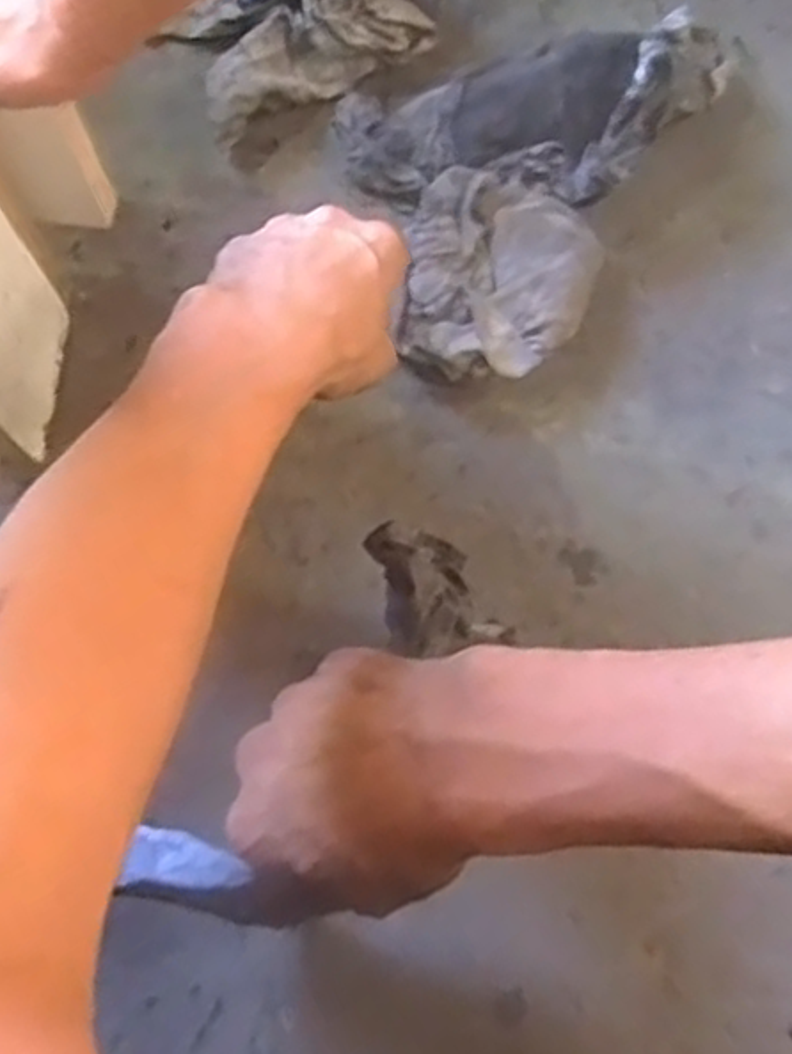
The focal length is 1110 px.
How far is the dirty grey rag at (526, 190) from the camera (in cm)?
64.4
